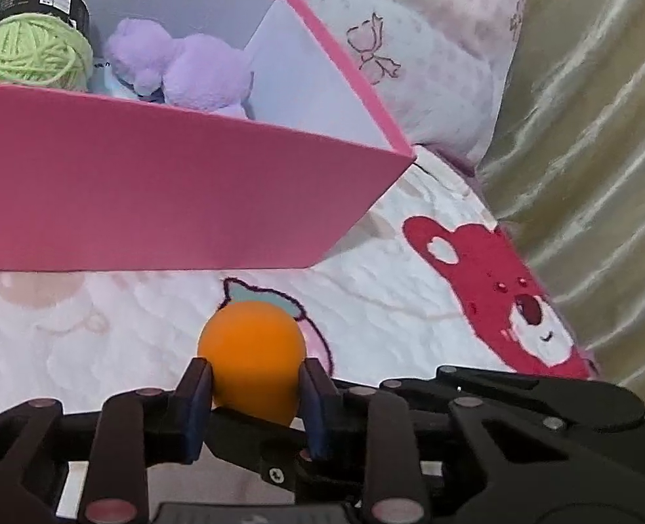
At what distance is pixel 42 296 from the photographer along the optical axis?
0.669ft

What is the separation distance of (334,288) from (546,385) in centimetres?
17.3

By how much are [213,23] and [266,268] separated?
0.206 m

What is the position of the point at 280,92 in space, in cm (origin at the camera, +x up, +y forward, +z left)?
(12.8, 35.5, 2.9)

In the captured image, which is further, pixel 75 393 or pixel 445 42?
pixel 445 42

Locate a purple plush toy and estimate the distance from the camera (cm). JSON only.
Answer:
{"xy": [179, 70], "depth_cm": 28.5}

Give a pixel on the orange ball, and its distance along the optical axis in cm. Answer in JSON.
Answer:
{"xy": [252, 359], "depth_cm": 15.4}

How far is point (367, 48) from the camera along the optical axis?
0.433 meters

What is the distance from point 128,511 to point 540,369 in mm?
423

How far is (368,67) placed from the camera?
1.460 feet

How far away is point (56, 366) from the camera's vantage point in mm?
188

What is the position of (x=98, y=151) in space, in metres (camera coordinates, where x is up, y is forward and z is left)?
(0.041, 0.164, 0.082)

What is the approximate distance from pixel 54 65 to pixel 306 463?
0.724 feet

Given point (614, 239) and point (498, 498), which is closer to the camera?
point (498, 498)

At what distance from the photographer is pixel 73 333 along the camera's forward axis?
0.203 metres

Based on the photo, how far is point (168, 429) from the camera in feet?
0.313

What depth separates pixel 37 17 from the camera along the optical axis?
0.205m

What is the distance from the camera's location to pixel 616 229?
688mm

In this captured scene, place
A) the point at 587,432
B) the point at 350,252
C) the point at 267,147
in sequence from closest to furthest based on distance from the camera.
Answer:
the point at 587,432
the point at 267,147
the point at 350,252
